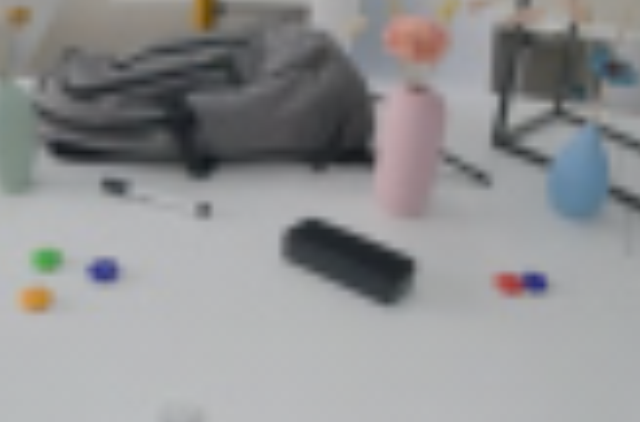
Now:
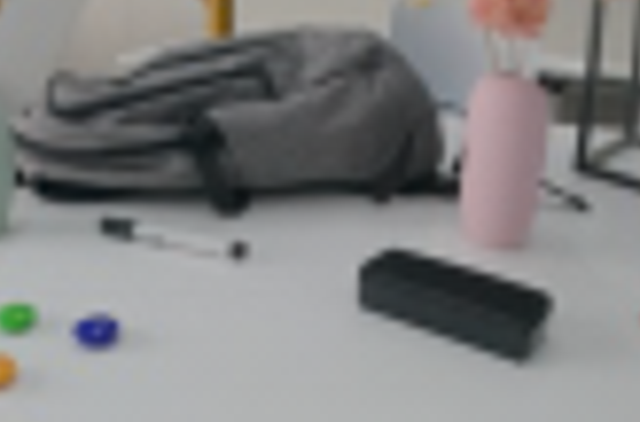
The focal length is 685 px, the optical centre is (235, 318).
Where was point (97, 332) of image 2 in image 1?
[104, 270]
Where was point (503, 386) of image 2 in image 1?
[373, 327]
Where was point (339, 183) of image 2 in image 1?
[287, 153]
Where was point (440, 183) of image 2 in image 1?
[368, 155]
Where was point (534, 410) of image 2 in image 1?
[389, 339]
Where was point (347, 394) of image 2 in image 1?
[266, 321]
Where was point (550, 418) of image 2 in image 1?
[398, 345]
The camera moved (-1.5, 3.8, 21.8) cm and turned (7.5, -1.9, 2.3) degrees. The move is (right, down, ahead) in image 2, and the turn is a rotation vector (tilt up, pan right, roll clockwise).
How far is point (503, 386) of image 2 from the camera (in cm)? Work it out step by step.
Same point in image 1: (373, 327)
Lens distortion: too large to triangulate
Depth ≈ 39.3 cm
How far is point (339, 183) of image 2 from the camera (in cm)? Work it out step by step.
Same point in image 1: (287, 153)
Lens distortion: small
Without the rotation = (287, 153) rotated by (-7.5, 1.9, -2.3) degrees = (304, 243)
Parallax in y = 243 − 183 = 60 px
Pixels from centre = 243 − 318 = -75 px
Depth = (focal length × move down − pixels from centre × move ahead) / parallax = (685 × 3.8 − (-75) × 21.8) / 60 = (2603 − (-1635)) / 60 = 4238 / 60 = 70.6 cm
